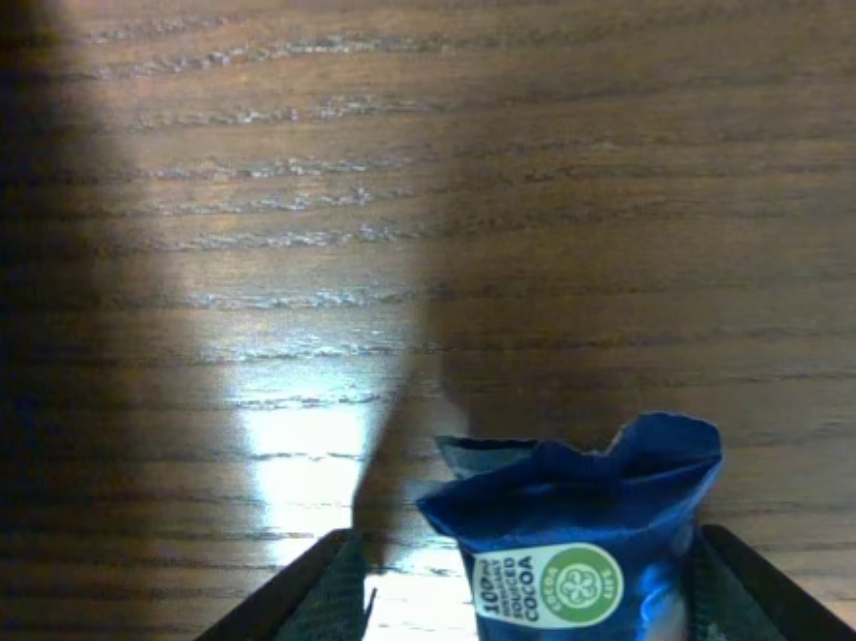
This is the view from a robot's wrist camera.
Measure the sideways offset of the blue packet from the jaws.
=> right 0.006 meters
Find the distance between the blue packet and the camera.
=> 0.076 meters
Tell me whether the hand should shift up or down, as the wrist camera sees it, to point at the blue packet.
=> up
